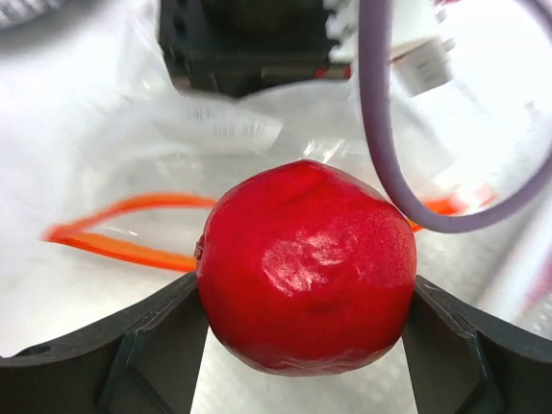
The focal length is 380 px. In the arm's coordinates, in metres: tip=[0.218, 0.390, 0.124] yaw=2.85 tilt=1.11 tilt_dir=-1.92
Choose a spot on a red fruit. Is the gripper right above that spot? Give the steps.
Red fruit: pixel (306, 268)
Where the gripper would land: (298, 276)
Gap right in the picture ≈ -0.003 m
Gap up in the picture ≈ -0.004 m
Picture right, in the arm's axes = (cos(yaw), sin(yaw)) = (cos(2.85), sin(2.85)) = (-0.958, 0.287)
Picture up, in the arm's axes = (-sin(yaw), cos(yaw)) = (-0.287, -0.958)
Move = gap right × picture right + gap up × picture up = -0.003 × (-0.958, 0.287) + (-0.004) × (-0.287, -0.958) = (0.004, 0.003) m
Goal = tip + move = (0.218, 0.390) + (0.004, 0.003) = (0.222, 0.393) m
Length of the move = √(0.004² + 0.003²) = 0.005 m
Lined up (within 0.02 m)? 0.005 < 0.02, so yes
